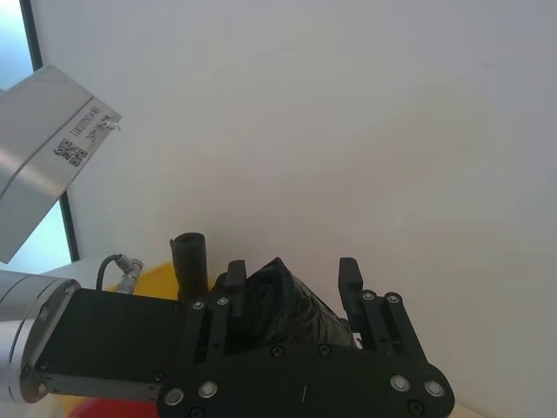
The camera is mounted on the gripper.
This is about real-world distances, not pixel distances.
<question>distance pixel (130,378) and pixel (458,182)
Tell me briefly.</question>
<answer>The distance of pixel (130,378) from pixel (458,182) is about 27.9 cm.</answer>
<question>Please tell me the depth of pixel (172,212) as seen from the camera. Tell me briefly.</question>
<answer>In camera coordinates, pixel (172,212) has a depth of 58.3 cm.</answer>
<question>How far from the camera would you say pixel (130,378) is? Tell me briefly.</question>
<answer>Pixel (130,378) lies at roughly 14.1 cm from the camera.</answer>
